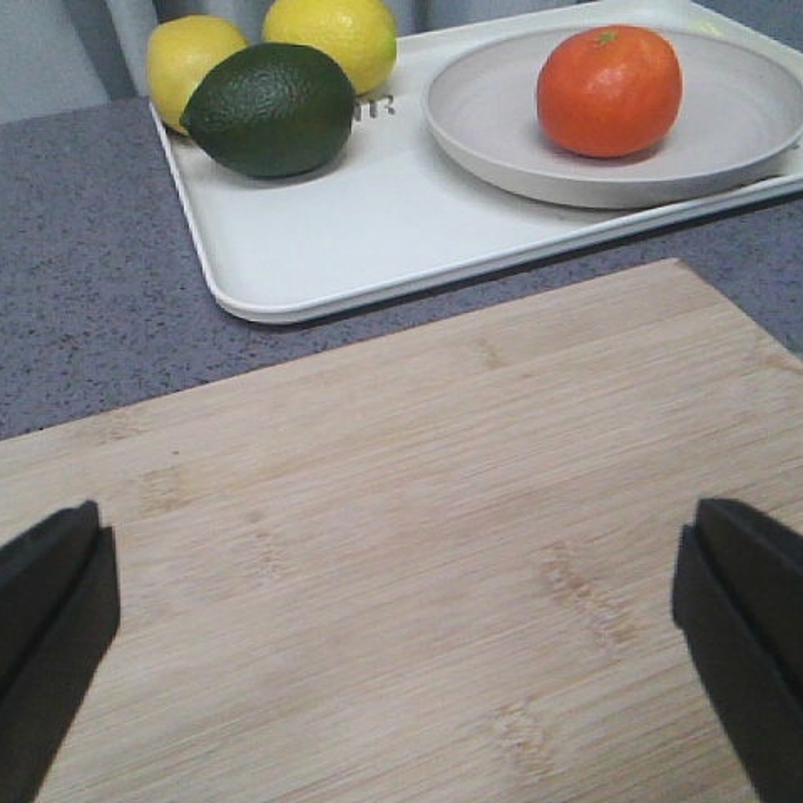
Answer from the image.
Question: How much up-down offset separates the orange @ (611, 82) from the TCP's approach line in the tool frame?
1: 61 mm down
2: 61 mm up
Answer: 2: 61 mm up

Question: How much up-down offset separates the plate @ (748, 107) from the TCP's approach line in the tool frame?
1: 45 mm down
2: 45 mm up
Answer: 2: 45 mm up

Question: So is the plate @ (748, 107) left of the fingers, or right of them?
1: right
2: left
Answer: 1: right

Question: How far is the tray @ (395, 221) displaced sideways from the gripper fingers? In mm, please.
Answer: 5 mm right

Question: Along the approach direction, how far is the orange @ (611, 82) past the fingertips?
1: 167 mm
2: 90 mm
3: 312 mm
Answer: 3: 312 mm

